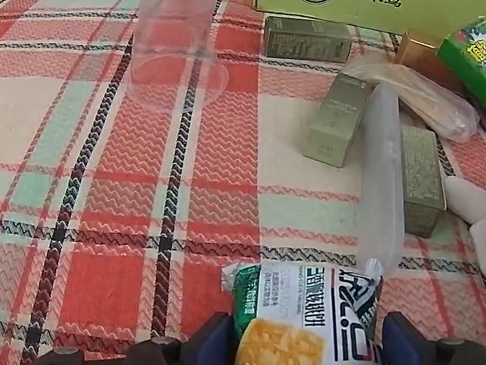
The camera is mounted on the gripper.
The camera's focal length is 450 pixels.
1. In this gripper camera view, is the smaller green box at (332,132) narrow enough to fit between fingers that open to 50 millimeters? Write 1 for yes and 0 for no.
1
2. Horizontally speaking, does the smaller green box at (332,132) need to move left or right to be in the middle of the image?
left
